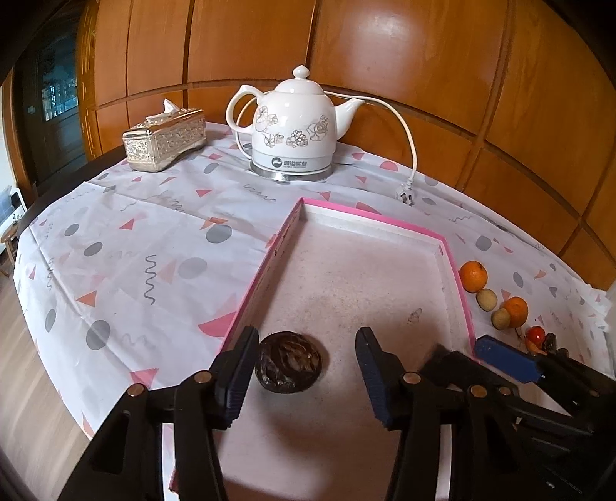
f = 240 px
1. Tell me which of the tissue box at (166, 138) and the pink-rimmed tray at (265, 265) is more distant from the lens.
My answer is the tissue box.
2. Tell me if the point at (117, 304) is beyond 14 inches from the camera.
No
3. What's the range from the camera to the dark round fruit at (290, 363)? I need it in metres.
It's about 0.14 metres away.
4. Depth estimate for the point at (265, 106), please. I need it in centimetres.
I'd estimate 30 centimetres.
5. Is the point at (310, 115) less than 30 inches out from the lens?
Yes
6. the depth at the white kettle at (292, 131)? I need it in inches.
About 12 inches from the camera.
